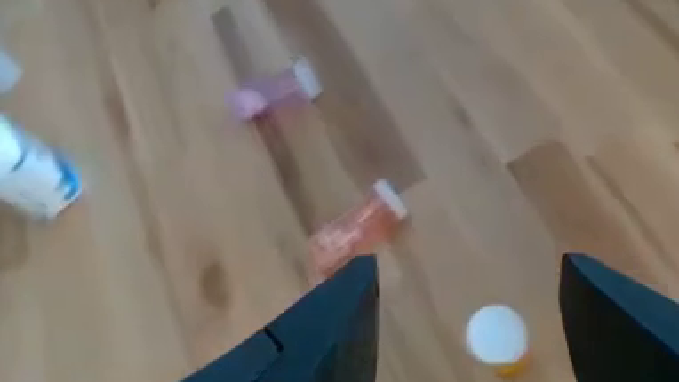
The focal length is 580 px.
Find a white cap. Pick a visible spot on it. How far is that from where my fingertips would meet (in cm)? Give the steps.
Where the fingertips would meet: at (481, 278), depth ≈ 10.9 cm
White cap: at (496, 336), depth ≈ 25.5 cm
Forward = object depth − fingertip depth = 25.5 − 10.9 = 14.6 cm
Right of the fingertips ≈ 2.1 cm
Down from the fingertips ≈ 5.1 cm
Total distance = √(forward² + right² + down²) = √(14.6² + 2.1² + 5.1²) = 15.6 cm
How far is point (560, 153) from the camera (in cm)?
35.6
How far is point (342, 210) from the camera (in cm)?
36.9
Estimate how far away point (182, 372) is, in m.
0.343
